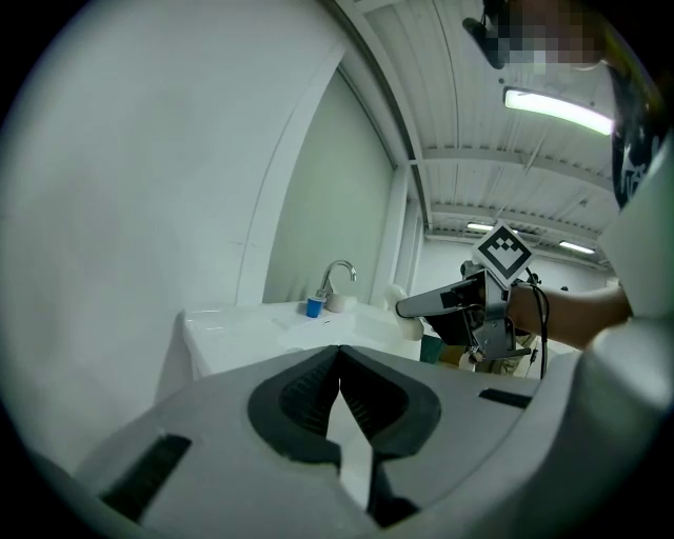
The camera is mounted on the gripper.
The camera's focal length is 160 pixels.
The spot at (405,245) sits 287.9 centimeters from the camera.
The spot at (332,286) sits 79.0 centimeters from the camera.
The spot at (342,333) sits 79.1 centimeters from the camera.
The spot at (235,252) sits 41.3 centimeters from the camera.
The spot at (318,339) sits 60.8 centimeters from the camera.
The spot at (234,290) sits 42.5 centimeters from the camera.
